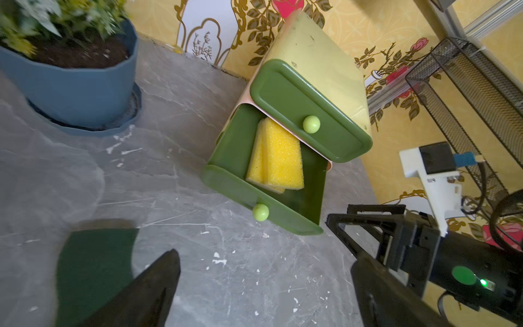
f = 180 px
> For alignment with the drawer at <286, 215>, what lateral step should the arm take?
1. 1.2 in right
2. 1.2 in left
1
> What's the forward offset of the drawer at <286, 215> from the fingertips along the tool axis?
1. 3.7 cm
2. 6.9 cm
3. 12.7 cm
3
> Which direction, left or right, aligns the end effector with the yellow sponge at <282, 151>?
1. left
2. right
2
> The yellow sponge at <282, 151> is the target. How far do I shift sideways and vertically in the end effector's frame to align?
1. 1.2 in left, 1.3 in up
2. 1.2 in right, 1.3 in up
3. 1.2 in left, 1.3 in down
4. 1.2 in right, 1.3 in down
4
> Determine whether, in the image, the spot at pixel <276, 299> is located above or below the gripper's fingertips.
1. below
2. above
1
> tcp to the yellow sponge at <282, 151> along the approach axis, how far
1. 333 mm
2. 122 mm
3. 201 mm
3
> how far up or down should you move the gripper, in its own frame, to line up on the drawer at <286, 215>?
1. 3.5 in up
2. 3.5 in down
2
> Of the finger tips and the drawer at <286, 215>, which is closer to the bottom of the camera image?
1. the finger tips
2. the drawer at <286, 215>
1
